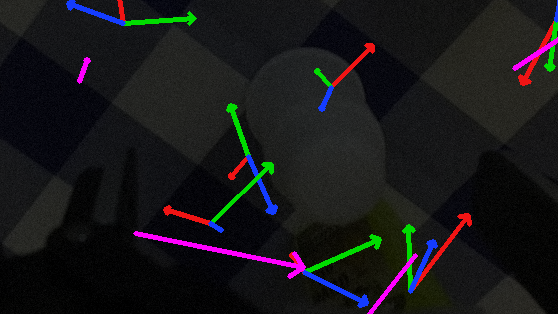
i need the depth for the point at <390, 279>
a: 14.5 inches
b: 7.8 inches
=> b
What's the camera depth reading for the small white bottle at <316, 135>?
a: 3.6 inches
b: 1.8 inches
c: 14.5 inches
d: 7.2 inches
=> d
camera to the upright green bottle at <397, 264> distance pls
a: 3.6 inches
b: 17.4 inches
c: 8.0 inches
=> c
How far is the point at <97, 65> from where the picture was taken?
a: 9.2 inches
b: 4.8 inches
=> a
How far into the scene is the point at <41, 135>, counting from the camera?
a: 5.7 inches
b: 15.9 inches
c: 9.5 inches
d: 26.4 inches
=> c
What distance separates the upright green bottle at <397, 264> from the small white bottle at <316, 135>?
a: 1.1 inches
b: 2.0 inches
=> b
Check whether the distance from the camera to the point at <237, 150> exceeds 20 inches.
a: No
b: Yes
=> a
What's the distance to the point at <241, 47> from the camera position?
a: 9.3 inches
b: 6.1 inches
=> a
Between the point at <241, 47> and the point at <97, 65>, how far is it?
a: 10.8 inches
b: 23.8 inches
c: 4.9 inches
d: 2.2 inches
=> d
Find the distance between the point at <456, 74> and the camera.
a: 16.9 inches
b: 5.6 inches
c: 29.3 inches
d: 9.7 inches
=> d
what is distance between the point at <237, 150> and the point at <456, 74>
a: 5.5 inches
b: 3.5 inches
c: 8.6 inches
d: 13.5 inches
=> b
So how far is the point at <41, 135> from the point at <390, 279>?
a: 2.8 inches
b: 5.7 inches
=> b
